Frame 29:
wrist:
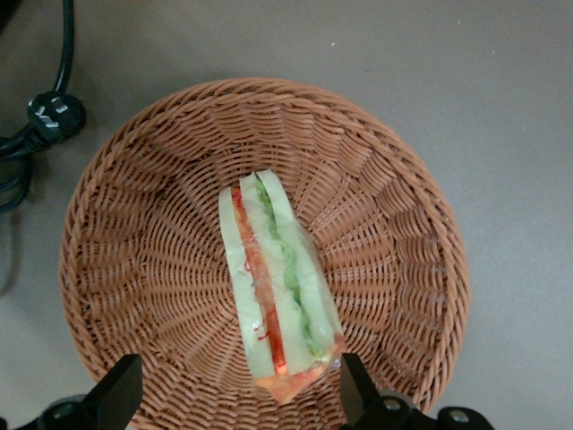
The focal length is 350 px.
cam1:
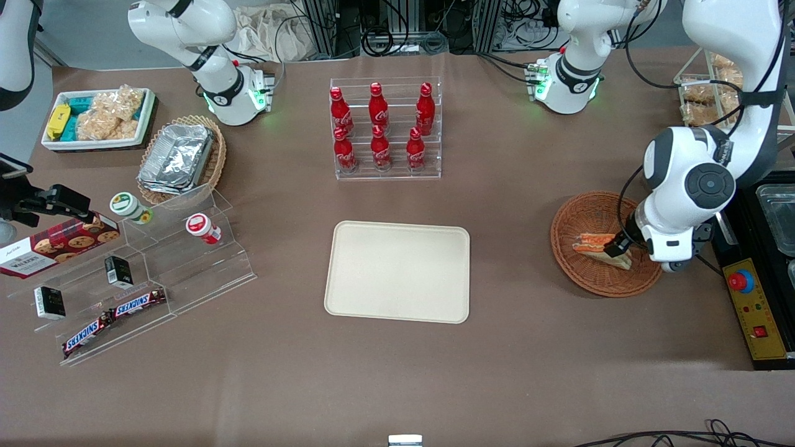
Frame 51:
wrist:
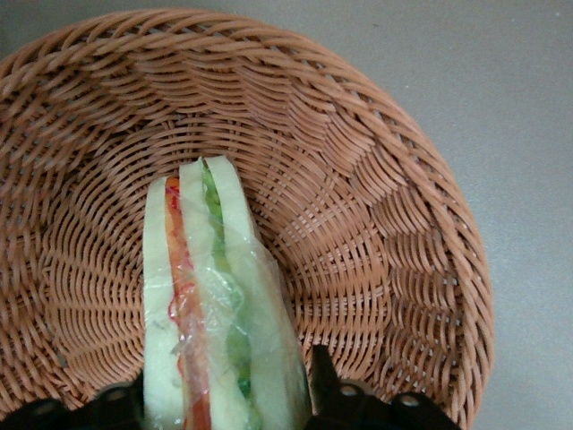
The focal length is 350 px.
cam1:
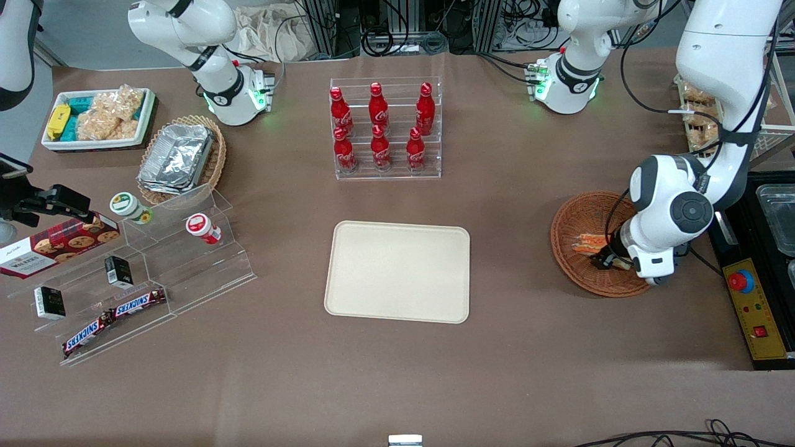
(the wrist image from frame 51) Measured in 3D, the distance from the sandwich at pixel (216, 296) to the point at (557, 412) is 23.0 cm.
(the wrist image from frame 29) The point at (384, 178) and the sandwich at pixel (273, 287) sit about 10.8 cm from each other.
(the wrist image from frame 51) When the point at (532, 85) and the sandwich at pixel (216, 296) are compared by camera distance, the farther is the point at (532, 85).
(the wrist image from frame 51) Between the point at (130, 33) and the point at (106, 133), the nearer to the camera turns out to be the point at (130, 33).
